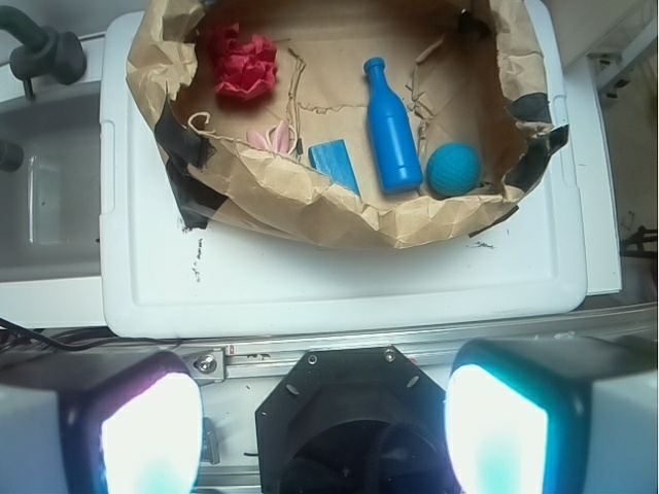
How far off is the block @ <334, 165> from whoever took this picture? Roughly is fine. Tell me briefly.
Its depth is about 27 cm.

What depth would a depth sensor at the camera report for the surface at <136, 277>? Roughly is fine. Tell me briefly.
28 cm or so.

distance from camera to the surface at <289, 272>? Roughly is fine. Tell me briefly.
28 cm.

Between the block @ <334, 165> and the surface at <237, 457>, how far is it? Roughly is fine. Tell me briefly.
Roughly 25 cm in a straight line.

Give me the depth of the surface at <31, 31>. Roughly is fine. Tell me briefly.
I'd say 24 cm.

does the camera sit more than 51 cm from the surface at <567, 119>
no

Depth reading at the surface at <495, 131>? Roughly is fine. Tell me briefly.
I'd say 27 cm.

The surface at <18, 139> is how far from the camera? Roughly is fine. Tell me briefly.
Estimated at 29 cm.

